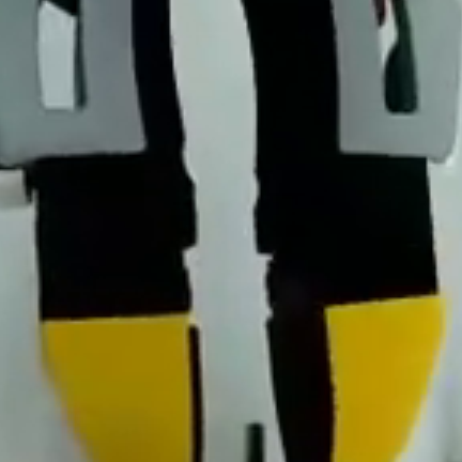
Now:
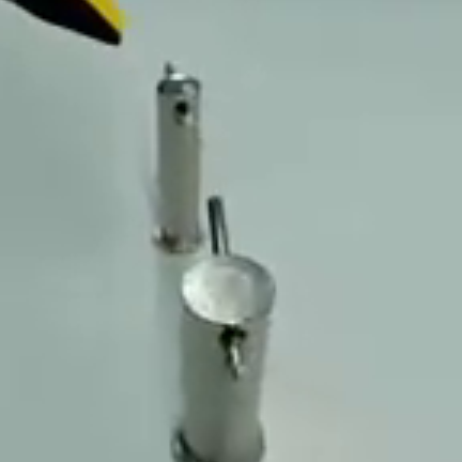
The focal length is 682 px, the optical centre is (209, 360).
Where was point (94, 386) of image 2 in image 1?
out of view
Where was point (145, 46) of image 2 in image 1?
hidden
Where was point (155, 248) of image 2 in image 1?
out of view
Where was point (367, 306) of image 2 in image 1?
out of view
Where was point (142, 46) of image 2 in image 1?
hidden
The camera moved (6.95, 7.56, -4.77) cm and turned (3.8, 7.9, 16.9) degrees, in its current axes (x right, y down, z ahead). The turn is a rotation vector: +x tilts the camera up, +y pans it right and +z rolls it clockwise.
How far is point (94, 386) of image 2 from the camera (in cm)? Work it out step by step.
Match in image 1: out of view, so can't triangulate
Estimated depth ~ 20.1 cm
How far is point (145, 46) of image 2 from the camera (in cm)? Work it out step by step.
Match in image 1: hidden, so can't triangulate
Estimated depth ~ 33.8 cm
